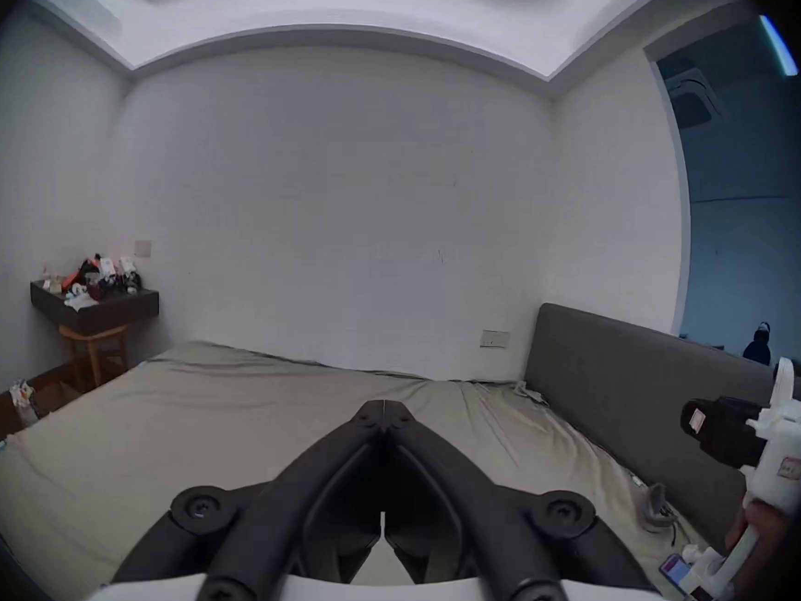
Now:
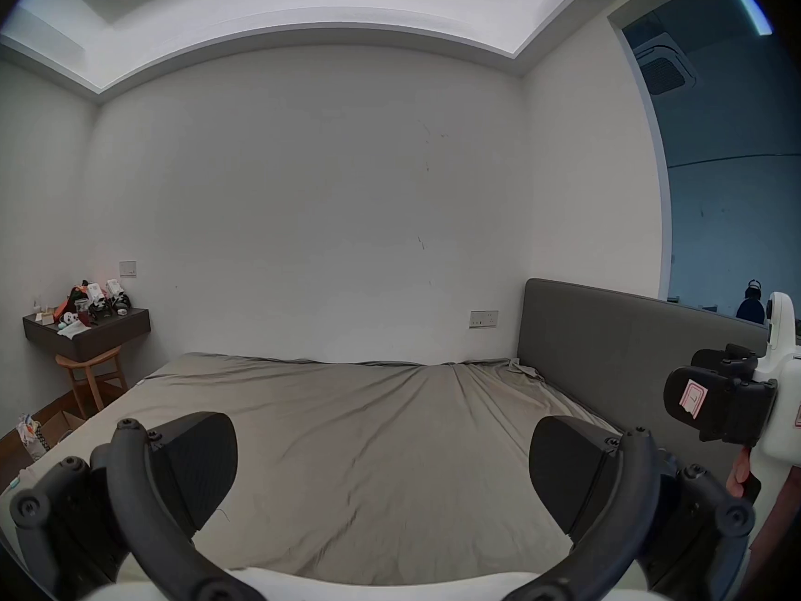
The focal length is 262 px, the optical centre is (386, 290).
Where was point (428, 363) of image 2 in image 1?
[435, 378]
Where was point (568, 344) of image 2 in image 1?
[577, 372]
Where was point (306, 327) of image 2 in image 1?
[317, 329]
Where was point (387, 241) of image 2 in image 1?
[407, 251]
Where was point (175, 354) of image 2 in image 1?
[181, 340]
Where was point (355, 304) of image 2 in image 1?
[368, 311]
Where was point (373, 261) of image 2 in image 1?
[391, 269]
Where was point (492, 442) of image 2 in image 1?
[493, 463]
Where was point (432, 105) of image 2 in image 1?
[464, 120]
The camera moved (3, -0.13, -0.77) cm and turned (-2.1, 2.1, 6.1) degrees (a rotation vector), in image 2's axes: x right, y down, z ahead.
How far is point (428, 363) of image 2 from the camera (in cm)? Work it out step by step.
In image 1: (435, 378)
Lens distortion: small
With the camera's turn undone = (435, 378) rotated by (2.1, -2.1, -6.1) degrees = (433, 362)
Shift in x = 433 − 428 = 5 px, too small to triangulate
Depth by eye ≈ 141.6 cm
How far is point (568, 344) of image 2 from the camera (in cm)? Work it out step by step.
In image 1: (577, 372)
Lens distortion: too large to triangulate
Depth by eye ≈ 101.0 cm
